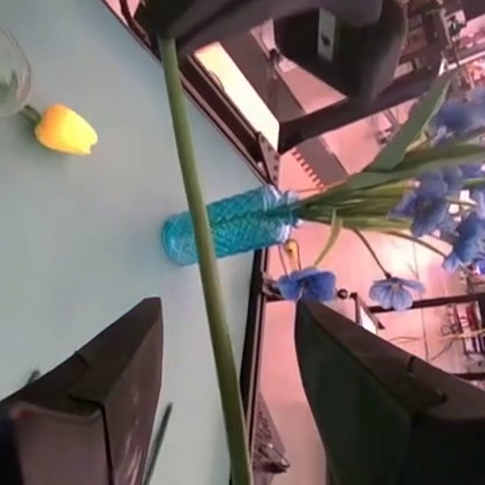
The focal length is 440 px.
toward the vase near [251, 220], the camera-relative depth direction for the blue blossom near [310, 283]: farther
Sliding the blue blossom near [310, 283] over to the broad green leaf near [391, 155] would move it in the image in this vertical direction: up.
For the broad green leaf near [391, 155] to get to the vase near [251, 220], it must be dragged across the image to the left.
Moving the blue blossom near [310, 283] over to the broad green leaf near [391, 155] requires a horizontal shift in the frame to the right.
